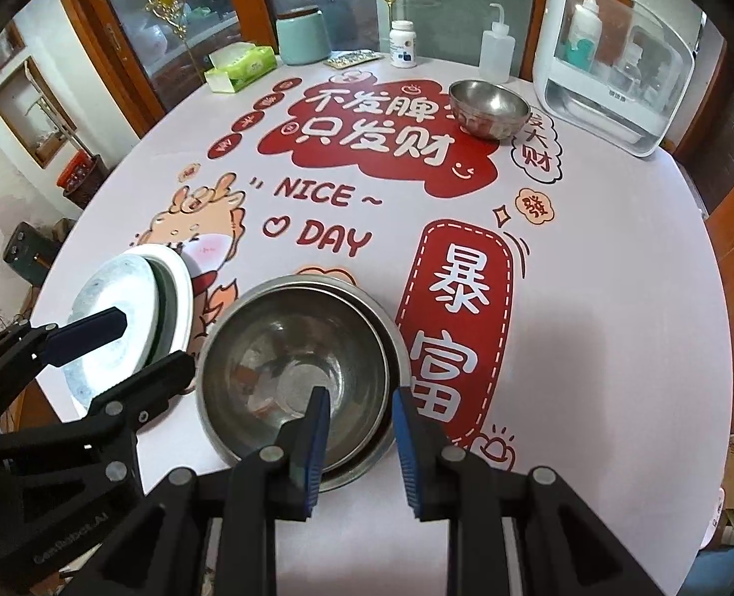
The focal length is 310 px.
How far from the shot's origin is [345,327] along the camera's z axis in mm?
197

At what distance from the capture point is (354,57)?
494 mm

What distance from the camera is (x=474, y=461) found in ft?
0.232

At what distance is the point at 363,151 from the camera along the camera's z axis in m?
0.350

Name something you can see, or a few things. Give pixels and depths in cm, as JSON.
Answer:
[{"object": "nested bowls", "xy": [300, 372], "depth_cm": 20.7}]

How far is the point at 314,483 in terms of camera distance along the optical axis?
74 millimetres

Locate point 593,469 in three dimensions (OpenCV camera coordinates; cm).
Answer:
(20.2, 14.6, 18.0)

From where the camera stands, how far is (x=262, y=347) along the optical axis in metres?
0.202

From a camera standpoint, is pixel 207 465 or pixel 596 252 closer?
pixel 207 465

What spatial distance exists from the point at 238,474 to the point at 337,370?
136 millimetres

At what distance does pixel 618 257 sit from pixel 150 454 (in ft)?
1.788

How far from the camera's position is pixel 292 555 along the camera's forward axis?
174 millimetres

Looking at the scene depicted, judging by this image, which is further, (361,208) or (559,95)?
(559,95)

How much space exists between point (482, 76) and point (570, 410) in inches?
22.76

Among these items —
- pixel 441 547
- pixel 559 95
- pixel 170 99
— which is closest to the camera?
pixel 441 547

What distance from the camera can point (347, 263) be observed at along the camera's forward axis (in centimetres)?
28.1

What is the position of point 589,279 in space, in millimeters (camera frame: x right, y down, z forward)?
(231, -23, 257)
